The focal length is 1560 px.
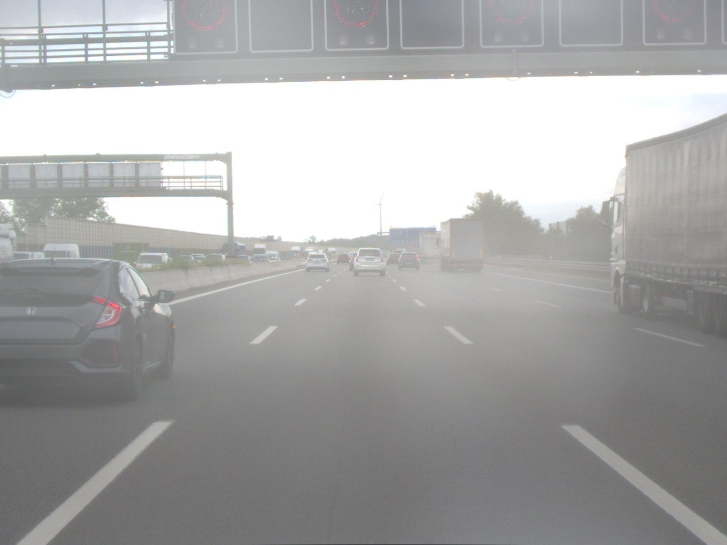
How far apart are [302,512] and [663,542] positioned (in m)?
2.08

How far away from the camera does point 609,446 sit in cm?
1230

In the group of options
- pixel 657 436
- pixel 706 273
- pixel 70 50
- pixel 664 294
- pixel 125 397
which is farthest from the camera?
pixel 70 50

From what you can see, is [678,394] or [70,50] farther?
[70,50]

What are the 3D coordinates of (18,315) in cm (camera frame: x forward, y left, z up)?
(1310, 290, -36)

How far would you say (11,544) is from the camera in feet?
26.5

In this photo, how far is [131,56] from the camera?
120 ft

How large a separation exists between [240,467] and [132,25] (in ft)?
88.0

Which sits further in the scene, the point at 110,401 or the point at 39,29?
the point at 39,29

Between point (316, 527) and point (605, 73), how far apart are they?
98.7 feet

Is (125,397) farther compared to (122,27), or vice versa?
(122,27)

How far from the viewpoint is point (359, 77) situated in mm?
36460

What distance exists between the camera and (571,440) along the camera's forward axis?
41.4ft

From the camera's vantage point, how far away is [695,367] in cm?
2086

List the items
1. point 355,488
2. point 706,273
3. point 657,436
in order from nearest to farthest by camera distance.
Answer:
point 355,488, point 657,436, point 706,273

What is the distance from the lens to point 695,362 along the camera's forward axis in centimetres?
2210

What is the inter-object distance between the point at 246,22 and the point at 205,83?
239 cm

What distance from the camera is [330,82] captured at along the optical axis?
3774 centimetres

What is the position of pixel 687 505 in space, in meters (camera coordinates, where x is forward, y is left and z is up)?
(9.43, -1.96, -1.41)

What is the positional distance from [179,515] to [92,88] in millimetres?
29757

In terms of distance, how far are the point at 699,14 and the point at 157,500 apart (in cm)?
2892

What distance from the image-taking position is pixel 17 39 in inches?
1475

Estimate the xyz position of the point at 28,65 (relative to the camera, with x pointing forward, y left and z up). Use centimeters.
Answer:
(3750, 805, 495)
